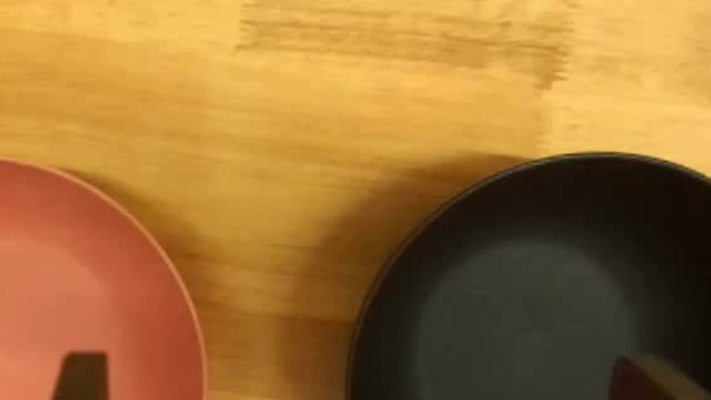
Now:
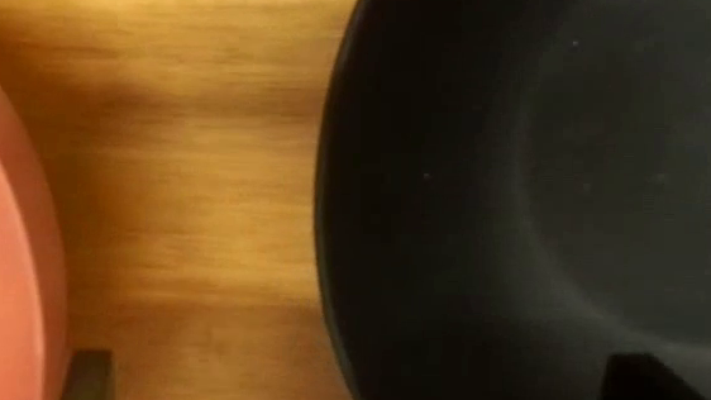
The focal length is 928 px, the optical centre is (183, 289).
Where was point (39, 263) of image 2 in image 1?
[197, 375]
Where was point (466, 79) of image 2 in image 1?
[399, 299]
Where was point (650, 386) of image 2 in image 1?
on the gripper
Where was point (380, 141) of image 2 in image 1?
[363, 328]
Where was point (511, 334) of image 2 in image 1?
out of view
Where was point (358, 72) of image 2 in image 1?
[364, 300]
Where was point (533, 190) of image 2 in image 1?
[424, 355]
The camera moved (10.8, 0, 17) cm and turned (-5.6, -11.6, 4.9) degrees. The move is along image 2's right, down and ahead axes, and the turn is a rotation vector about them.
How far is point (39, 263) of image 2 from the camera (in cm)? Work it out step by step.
Same point in image 1: (197, 375)
Lens distortion: small
With the camera's turn undone = (197, 375) rotated by (5.6, 11.6, -4.9) degrees = (391, 275)
Disparity in x = 391 − 39 = 352 px
Pixels from centre = 391 − 183 = 208 px
Depth = (focal length × move right − pixels from centre × move ahead) / disparity = (928 × 10.8 − 208 × 17) / 352 = (10022.4 − 3536) / 352 = 6486.4 / 352 = 18.4 cm
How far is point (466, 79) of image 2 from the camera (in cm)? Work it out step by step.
Same point in image 1: (399, 299)
Lens distortion: small
With the camera's turn undone = (399, 299) rotated by (5.6, 11.6, -4.9) degrees = (607, 177)
Disparity in x = 607 − 466 = 141 px
Pixels from centre = 607 − 183 = 424 px
Depth = (focal length × move right − pixels from centre × move ahead) / disparity = (928 × 10.8 − 424 × 17) / 141 = (10022.4 − 7208) / 141 = 2814.4 / 141 = 20.0 cm
